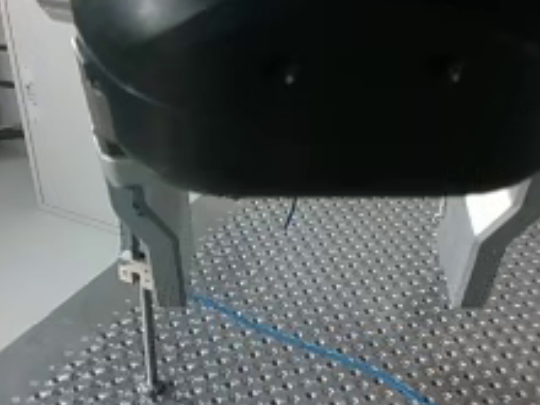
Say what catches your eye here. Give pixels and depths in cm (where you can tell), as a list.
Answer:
- blue cable (349, 364)
- thin post (150, 342): 54.4 cm

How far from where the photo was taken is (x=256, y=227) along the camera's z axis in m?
0.780

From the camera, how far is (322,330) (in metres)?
0.635

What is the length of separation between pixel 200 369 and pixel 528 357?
0.269m

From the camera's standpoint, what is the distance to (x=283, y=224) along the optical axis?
78.5 cm

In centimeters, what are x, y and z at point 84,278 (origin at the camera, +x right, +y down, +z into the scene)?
(-47.3, 19.4, 189.0)

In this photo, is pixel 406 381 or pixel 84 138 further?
pixel 84 138

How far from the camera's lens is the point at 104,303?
661mm

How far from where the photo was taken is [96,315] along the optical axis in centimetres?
64.5

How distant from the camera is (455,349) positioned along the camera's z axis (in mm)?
617

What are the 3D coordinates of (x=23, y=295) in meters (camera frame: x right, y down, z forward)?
(-0.609, 0.230, 1.828)

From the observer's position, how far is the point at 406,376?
0.588 m

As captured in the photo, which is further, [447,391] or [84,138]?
[84,138]

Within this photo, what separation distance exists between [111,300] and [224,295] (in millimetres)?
101

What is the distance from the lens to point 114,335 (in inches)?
24.57

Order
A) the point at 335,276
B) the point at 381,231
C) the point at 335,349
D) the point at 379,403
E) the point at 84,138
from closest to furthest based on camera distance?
1. the point at 379,403
2. the point at 335,349
3. the point at 335,276
4. the point at 381,231
5. the point at 84,138

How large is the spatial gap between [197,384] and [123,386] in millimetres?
57
